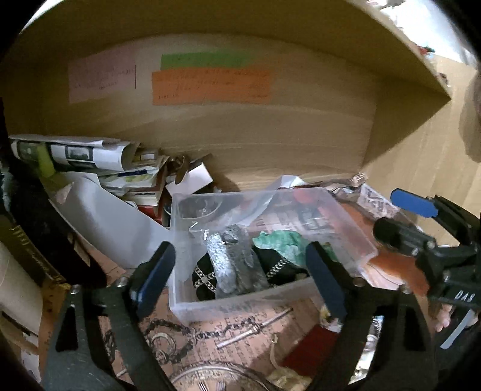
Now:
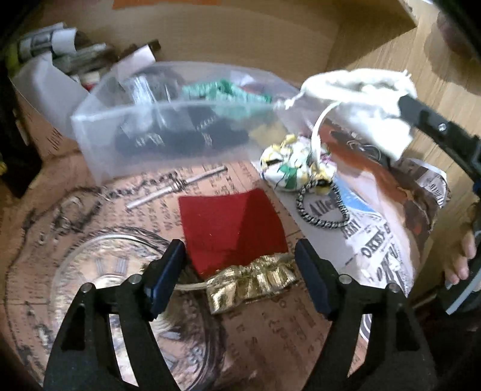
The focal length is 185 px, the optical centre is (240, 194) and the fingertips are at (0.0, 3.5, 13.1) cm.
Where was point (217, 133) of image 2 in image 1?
[284, 282]
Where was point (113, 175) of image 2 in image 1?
[199, 319]
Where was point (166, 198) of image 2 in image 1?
[248, 339]
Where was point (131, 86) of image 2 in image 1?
[205, 242]
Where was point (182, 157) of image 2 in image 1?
[256, 302]
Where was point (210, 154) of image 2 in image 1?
[279, 297]
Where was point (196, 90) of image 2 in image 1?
[267, 244]
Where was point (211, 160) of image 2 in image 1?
[280, 302]
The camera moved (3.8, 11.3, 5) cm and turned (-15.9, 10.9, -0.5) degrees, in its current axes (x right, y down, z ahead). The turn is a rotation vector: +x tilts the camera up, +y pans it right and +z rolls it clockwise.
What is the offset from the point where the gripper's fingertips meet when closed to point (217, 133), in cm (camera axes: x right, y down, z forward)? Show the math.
Match in image 1: (284, 282)
Lens distortion: too large to triangulate
Estimated depth ≈ 16.0 cm
Right of the camera ≈ -2.1 cm
Down from the camera ≈ -5.4 cm
From the fingertips = (right, down, depth) − fingertips = (-2.1, -5.4, 16.0) − (0.0, 3.5, 13.1) = (-2.1, -8.9, 2.9) cm
Between the fingers? no
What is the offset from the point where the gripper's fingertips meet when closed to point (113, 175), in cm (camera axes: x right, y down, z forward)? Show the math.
Match in image 1: (199, 319)
Lens distortion: too large to triangulate
Estimated depth ≈ 14.6 cm
Right of the camera ≈ -12.2 cm
Down from the camera ≈ -1.8 cm
From the fingertips = (right, down, depth) − fingertips = (-12.2, -1.8, 14.6) − (0.0, 3.5, 13.1) = (-12.2, -5.3, 1.5) cm
Between the fingers? no
